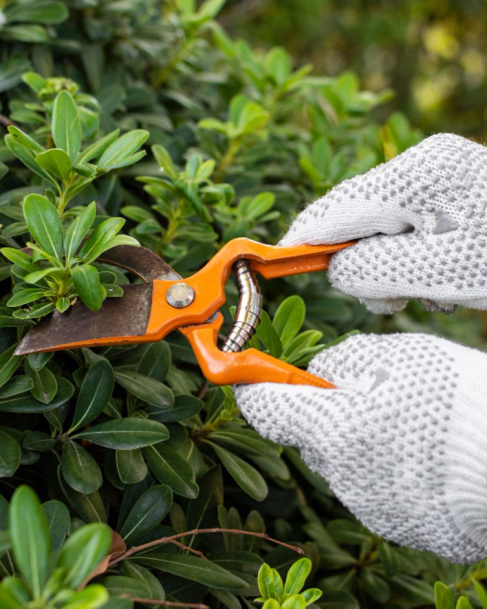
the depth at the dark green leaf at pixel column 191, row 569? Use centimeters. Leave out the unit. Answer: 50.6
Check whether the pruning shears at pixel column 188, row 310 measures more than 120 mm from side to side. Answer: no
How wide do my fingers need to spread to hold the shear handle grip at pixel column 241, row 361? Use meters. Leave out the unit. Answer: 0.019
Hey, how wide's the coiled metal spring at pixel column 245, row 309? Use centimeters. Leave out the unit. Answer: 1.2
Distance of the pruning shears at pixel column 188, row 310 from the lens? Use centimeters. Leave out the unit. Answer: 51.8
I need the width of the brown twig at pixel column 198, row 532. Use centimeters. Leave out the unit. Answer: 0.3
